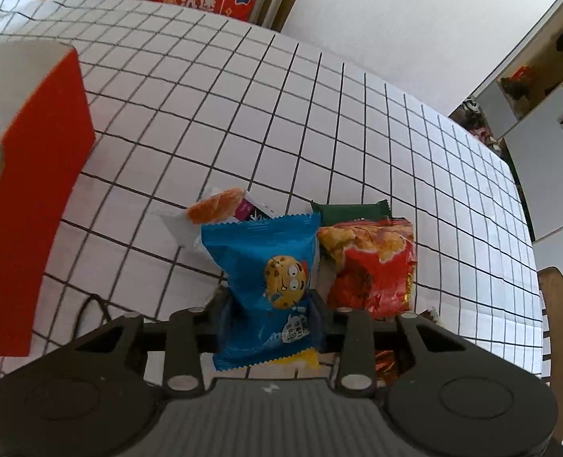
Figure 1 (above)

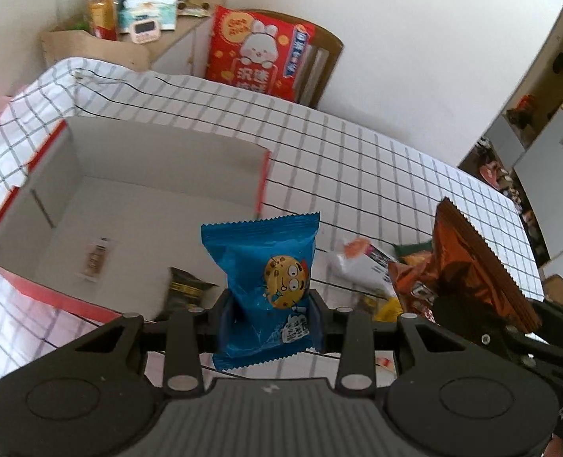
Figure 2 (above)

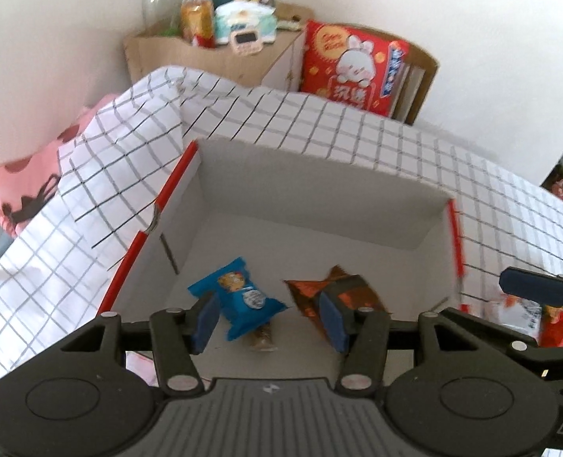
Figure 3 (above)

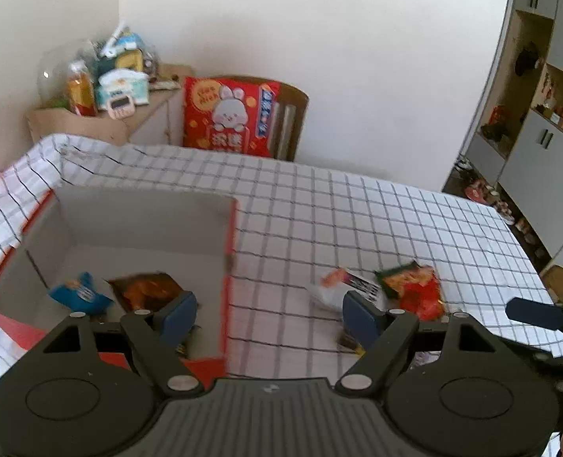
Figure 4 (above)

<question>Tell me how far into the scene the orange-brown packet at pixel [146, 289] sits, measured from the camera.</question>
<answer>11.5 inches</answer>
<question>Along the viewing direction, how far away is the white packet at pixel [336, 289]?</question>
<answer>14.2 inches</answer>
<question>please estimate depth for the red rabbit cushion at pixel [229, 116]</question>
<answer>39.6 inches</answer>
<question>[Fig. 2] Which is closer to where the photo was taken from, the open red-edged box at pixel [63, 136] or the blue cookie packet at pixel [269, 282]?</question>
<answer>the blue cookie packet</answer>
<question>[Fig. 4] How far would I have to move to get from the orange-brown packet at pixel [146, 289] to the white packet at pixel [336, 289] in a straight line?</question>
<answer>8.9 inches</answer>
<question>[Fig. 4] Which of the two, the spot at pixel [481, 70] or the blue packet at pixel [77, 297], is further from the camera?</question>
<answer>the spot at pixel [481, 70]</answer>
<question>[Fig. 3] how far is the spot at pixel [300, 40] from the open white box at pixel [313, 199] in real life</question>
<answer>27.2 inches</answer>
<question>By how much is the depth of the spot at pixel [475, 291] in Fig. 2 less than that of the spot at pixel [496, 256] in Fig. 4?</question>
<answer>15.1 inches</answer>
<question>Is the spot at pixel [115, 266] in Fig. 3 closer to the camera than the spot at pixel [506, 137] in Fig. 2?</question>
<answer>yes</answer>
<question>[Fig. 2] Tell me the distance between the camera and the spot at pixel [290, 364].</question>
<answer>11.9 inches</answer>
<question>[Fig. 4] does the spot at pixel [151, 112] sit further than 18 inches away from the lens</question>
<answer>yes</answer>
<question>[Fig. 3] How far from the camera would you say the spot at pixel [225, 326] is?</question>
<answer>10.9 inches</answer>
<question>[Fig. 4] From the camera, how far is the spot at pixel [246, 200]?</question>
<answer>20.7 inches</answer>
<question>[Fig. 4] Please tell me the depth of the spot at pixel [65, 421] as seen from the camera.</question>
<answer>1.5 inches</answer>
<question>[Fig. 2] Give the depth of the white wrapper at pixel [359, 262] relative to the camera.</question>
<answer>14.0 inches</answer>
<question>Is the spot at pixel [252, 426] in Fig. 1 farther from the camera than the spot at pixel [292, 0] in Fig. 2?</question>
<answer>no</answer>
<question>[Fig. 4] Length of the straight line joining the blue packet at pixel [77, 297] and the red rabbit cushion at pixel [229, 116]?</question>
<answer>34.5 inches</answer>
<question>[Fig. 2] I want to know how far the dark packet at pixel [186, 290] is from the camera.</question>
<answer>11.5 inches</answer>
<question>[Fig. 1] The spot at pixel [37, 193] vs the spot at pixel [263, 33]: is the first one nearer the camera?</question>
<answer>yes</answer>
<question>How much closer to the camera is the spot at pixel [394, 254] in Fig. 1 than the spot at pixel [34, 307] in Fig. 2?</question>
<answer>1.8 inches</answer>
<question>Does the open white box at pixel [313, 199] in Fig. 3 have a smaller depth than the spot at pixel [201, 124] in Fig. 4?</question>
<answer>yes</answer>
